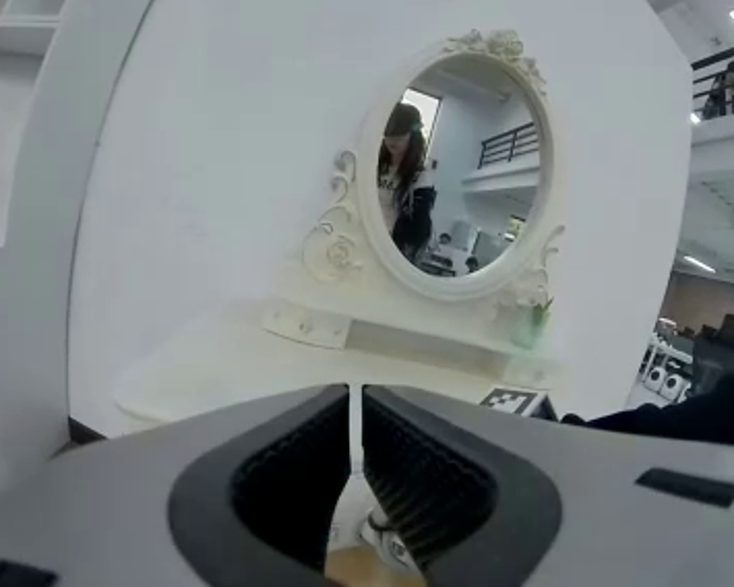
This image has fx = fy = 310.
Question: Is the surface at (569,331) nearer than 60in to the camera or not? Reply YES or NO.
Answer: YES

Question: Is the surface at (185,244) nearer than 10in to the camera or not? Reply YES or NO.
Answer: NO

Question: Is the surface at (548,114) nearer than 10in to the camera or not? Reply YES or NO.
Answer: NO

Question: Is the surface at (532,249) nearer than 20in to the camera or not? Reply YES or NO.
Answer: NO

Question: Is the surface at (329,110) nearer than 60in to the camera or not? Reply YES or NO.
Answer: YES

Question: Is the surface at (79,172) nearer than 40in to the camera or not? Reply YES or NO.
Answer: YES

